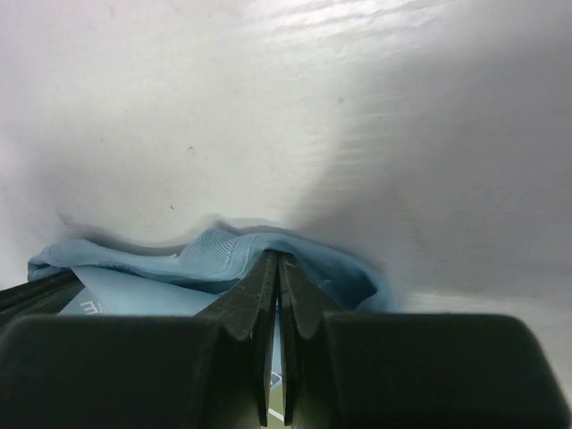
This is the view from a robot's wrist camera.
> For the point at 228,314 and the point at 385,218, whose distance to the camera is larger?
point at 385,218
> Could you work out the distance between the point at 385,218 and the point at 476,46 in inches? Round it. Digits only.
2
> In this image, which is closer: the point at 476,46 or the point at 398,183?
point at 476,46
> Distance from the point at 398,183 to the point at 310,37 in inches? Round it. Digits only.
2
> Camera distance of the point at 374,162 in inches? Round it. Digits only.
4
> Roughly how far is the point at 445,90 from the point at 374,162 in the actual scene in inches? Round it. Digits only.
1
> depth from camera for the point at 445,90
[inches] Round it. Digits only.
3
> Does the point at 310,37 sit beyond the 2in mark from the camera? True or false?
true
